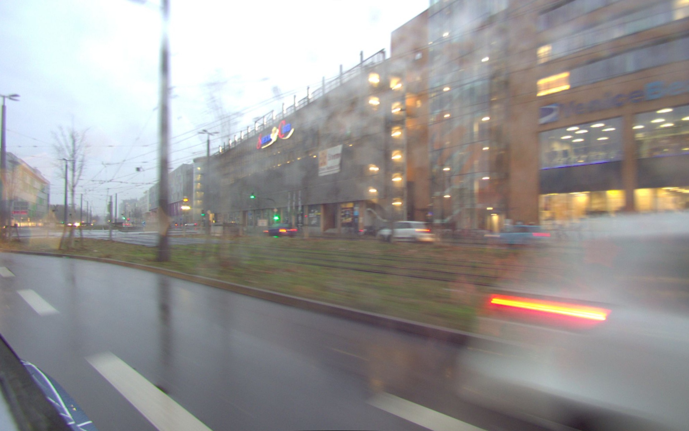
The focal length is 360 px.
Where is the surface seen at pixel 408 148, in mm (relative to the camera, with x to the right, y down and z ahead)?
(9792, -8970, 50301)

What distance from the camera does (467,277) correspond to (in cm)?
1036

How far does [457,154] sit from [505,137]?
5144 millimetres

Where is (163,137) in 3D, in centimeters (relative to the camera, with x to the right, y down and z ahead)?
(-597, -252, 1216)

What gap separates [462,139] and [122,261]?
36618 mm

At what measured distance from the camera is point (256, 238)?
115ft

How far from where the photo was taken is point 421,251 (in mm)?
18296

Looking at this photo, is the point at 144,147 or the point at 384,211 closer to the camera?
the point at 144,147

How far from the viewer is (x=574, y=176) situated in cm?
3299

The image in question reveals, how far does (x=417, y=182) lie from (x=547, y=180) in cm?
1693

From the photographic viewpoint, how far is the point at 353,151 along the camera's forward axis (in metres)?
51.0

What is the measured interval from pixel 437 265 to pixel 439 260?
187 cm

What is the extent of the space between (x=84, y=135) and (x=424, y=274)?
1785 centimetres

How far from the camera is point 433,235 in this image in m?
22.0

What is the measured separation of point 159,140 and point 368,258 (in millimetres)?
9324

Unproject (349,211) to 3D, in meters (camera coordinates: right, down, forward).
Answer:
(1.58, -0.47, 52.87)

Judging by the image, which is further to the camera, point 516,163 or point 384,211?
point 384,211

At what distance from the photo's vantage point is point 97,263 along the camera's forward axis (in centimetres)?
1302

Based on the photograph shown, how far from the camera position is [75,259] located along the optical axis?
14132 mm

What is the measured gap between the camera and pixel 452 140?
130 ft

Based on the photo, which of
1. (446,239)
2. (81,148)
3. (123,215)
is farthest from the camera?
(123,215)

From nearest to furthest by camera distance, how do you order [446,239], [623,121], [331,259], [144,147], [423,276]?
[423,276], [331,259], [446,239], [144,147], [623,121]

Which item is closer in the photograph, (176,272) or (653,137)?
(176,272)
